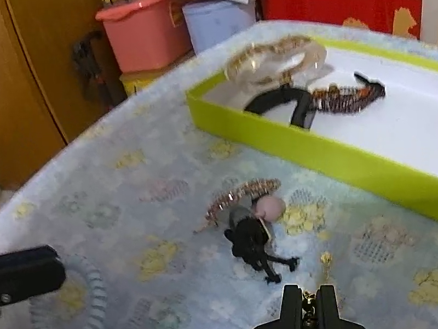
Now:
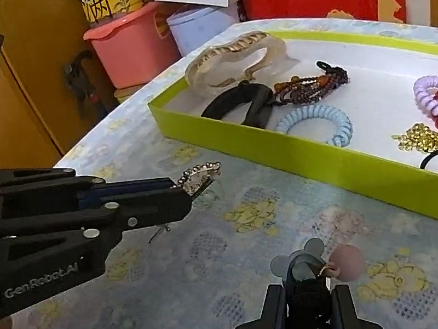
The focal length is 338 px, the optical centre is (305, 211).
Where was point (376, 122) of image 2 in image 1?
[412, 138]
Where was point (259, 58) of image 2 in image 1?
[297, 61]
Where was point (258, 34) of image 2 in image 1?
[301, 38]
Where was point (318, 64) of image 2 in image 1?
[355, 75]
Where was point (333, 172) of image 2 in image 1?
[378, 183]
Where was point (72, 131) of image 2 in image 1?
[75, 111]
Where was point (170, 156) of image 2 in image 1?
[206, 148]
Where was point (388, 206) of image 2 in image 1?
[430, 220]
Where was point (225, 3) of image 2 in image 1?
out of view
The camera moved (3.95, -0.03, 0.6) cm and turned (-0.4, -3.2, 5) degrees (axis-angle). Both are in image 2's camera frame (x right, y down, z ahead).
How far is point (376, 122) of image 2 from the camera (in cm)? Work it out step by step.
In image 1: (412, 138)
Lens distortion: too large to triangulate
Estimated depth ≈ 22.8 cm
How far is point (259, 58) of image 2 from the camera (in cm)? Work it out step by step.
In image 1: (297, 61)
Lens distortion: too large to triangulate
Estimated depth ≈ 27.1 cm
